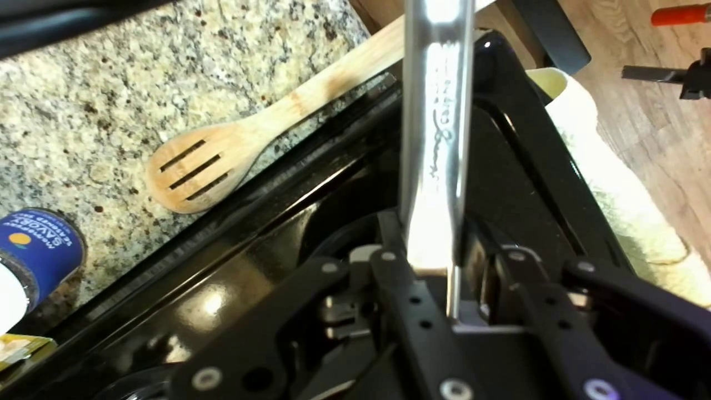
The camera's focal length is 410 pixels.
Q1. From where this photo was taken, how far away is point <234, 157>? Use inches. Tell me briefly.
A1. From the lens, point <234, 157> is about 12.0 in away.

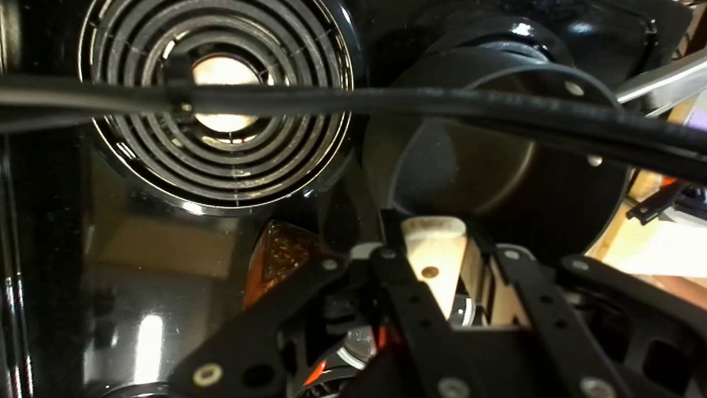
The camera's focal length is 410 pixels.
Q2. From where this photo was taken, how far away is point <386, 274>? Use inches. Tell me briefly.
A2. From the lens, point <386, 274> is about 4.5 in away.

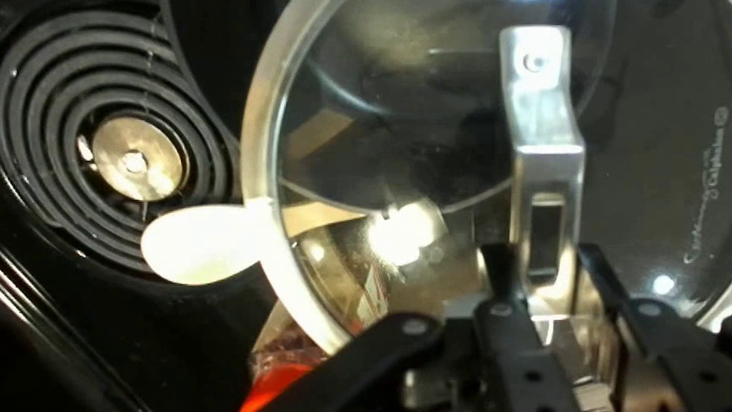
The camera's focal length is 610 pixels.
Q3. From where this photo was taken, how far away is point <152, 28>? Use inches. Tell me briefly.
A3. From the lens, point <152, 28> is about 15.1 in away.

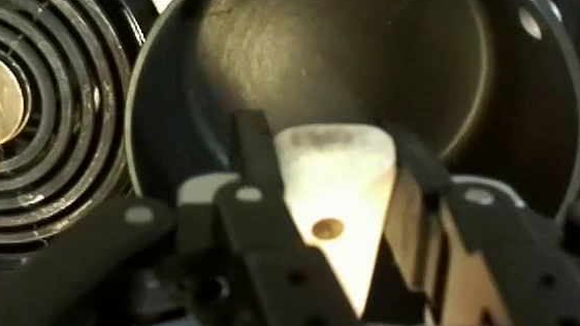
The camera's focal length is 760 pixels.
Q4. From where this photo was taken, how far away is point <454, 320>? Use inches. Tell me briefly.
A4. From the lens, point <454, 320> is about 5.1 in away.

